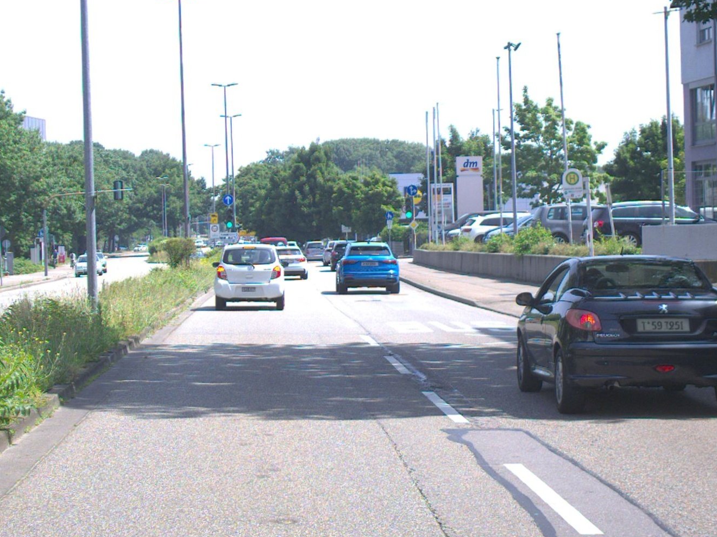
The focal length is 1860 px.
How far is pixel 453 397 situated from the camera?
720 inches

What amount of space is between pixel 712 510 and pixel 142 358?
14505 mm

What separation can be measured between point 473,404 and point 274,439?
142 inches

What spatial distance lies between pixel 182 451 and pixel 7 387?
55.0 inches

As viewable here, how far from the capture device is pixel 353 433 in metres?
14.8

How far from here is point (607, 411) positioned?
15427 millimetres

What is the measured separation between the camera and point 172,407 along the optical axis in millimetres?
17132

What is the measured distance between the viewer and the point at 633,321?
15258mm

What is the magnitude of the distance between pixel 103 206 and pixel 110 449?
17.6 m

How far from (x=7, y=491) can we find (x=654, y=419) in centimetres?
650

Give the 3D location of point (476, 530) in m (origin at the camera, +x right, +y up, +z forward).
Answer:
(0.62, -1.37, 9.84)

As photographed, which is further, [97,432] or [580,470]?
[97,432]

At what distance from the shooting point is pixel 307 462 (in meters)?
12.8

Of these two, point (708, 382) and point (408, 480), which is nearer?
point (408, 480)

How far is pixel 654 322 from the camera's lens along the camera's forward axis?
15174 mm

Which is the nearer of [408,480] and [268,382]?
[408,480]

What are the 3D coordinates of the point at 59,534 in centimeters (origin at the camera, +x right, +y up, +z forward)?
(-156, -138, 968)

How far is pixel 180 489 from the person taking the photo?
11.2 m

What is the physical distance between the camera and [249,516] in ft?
33.7

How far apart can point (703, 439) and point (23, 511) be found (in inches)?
236

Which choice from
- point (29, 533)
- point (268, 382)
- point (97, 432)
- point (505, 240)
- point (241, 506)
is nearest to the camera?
point (29, 533)

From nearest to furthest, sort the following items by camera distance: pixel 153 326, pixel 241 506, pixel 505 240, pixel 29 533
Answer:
pixel 29 533 < pixel 241 506 < pixel 153 326 < pixel 505 240

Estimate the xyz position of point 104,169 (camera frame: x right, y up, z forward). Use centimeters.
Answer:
(-421, 163, 3065)
